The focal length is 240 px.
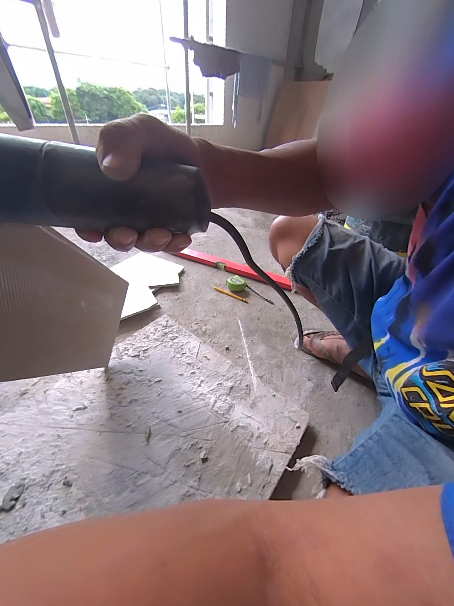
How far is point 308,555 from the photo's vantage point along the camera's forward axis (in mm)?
92

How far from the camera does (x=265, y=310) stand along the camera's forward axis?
2.563ft

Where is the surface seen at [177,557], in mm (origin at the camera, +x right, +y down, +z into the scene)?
(-18, 95, 88)

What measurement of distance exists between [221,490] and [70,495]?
0.24m

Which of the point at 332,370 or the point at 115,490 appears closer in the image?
the point at 115,490

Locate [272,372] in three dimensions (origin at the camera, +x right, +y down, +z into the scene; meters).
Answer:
(0.117, 0.178, 0.606)

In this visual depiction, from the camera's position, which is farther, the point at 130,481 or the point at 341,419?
the point at 341,419

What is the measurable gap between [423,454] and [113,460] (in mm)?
457

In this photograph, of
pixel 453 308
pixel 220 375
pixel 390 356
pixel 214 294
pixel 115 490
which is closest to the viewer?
pixel 453 308

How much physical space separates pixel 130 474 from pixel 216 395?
20.6cm

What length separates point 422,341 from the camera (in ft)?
0.75

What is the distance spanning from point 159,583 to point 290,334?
25.86 inches

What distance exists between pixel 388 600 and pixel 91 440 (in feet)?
1.67

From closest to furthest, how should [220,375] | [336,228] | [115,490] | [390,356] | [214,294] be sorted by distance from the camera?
1. [390,356]
2. [115,490]
3. [336,228]
4. [220,375]
5. [214,294]

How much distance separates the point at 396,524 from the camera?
9.2cm

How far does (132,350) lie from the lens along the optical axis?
24.09 inches

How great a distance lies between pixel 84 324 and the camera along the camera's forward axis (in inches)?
17.49

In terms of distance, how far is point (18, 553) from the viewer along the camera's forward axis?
0.281 ft

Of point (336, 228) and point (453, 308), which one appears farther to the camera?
point (336, 228)

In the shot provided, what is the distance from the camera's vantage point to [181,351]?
61.5 cm

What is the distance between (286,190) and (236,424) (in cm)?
43.1

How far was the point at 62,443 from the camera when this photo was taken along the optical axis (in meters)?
0.44

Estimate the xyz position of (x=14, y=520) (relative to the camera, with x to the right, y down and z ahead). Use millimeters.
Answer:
(-322, 329, 356)
